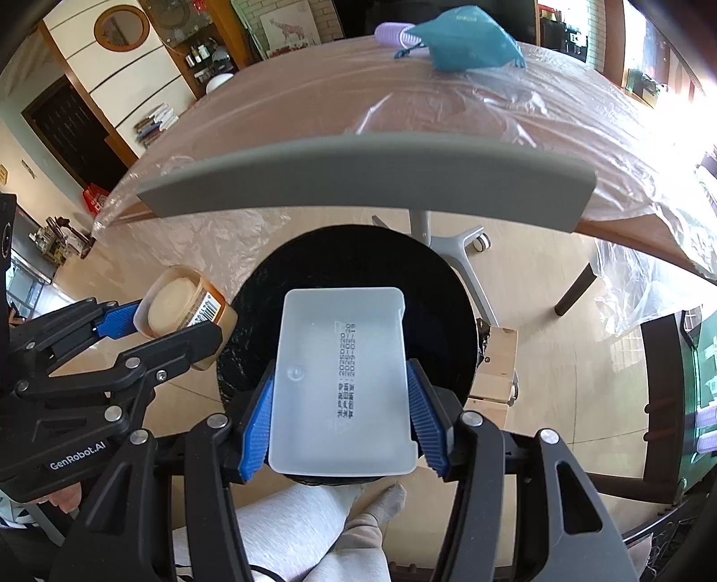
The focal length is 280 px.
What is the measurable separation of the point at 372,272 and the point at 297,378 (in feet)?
0.637

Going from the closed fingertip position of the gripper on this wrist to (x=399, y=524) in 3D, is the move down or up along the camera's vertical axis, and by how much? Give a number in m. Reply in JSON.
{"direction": "down", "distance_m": 0.629}

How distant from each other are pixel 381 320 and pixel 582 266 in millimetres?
1220

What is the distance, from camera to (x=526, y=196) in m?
0.095

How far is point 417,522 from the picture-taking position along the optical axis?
61.2 cm

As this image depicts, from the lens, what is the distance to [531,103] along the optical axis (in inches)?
5.05

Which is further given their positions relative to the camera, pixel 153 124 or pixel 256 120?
pixel 153 124

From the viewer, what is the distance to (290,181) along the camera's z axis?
13.1cm

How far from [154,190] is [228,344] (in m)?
0.156

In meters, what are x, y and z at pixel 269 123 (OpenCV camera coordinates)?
(-0.060, -0.142, 0.178)

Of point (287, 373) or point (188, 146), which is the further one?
point (188, 146)

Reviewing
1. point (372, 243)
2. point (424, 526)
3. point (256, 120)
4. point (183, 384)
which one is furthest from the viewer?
point (183, 384)

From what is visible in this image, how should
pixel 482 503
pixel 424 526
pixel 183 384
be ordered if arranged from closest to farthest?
pixel 482 503
pixel 424 526
pixel 183 384

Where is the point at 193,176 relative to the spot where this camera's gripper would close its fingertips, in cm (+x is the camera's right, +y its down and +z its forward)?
(-9.8, -11.7, 1.4)

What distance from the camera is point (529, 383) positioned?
71.9cm

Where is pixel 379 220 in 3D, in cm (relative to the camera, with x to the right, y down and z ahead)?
(12.8, -31.2, 101.6)

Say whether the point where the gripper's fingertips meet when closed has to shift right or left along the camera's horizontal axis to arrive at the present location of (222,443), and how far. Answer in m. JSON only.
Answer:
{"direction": "left", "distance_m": 0.037}

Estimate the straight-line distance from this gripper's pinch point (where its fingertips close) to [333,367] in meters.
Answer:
0.028

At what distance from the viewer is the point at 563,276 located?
83.3 cm

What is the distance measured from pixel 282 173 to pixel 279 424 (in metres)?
0.116

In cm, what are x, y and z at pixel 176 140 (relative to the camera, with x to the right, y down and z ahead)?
(-20.5, -19.6, 24.5)

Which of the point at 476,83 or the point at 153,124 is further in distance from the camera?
the point at 153,124

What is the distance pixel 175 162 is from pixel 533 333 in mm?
1021

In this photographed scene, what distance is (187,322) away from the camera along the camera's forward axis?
0.380 ft

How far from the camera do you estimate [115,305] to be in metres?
0.122

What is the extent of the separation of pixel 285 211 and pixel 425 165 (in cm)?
55.8

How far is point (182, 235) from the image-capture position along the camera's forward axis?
39.6 cm
